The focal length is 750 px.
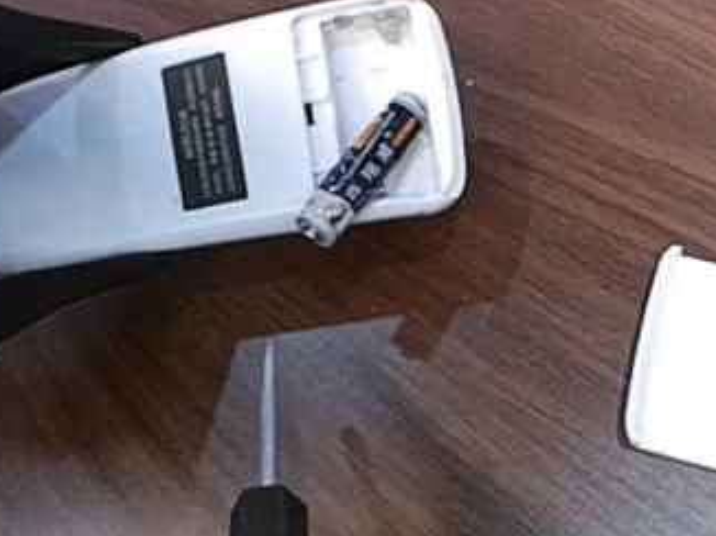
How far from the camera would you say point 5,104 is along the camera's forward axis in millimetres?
183

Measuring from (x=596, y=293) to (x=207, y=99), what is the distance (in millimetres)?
106

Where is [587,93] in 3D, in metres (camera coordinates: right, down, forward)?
(0.066, -0.050, 0.202)

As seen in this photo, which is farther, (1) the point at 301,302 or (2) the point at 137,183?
(1) the point at 301,302

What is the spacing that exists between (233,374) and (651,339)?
10.8 cm

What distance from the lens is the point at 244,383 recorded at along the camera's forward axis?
0.637ft

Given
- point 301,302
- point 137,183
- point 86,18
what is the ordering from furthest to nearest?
point 86,18 > point 301,302 > point 137,183

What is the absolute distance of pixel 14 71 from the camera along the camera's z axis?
0.575ft

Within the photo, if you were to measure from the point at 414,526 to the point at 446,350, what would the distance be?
4.4 cm

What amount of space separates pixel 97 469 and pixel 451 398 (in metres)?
0.101

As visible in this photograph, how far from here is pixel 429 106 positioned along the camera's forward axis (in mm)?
171

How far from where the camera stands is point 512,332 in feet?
0.592

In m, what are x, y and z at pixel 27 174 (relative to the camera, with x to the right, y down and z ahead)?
(-0.086, -0.026, 0.182)

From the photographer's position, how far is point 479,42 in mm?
219

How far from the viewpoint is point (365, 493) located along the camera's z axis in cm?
17.4

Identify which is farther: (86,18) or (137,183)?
(86,18)

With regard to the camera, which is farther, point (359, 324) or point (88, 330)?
point (88, 330)

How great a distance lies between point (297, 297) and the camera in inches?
7.89

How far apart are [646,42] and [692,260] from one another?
0.072m

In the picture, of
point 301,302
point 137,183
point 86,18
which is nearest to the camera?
point 137,183

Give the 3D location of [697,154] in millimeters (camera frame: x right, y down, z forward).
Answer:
(91, -31, 186)

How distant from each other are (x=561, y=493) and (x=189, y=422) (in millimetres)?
98

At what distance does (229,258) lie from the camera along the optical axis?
0.211 metres
